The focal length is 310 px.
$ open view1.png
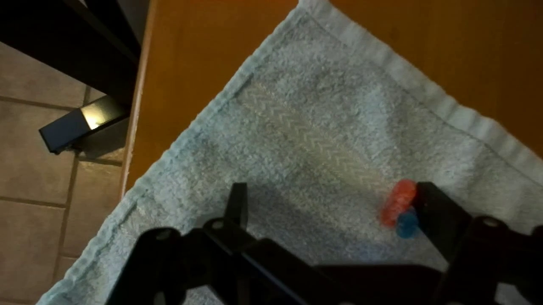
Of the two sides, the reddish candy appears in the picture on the right.
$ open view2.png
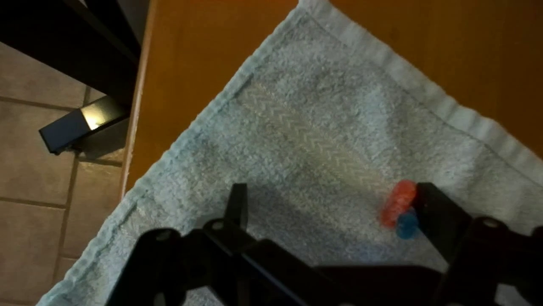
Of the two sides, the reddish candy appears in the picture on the right.
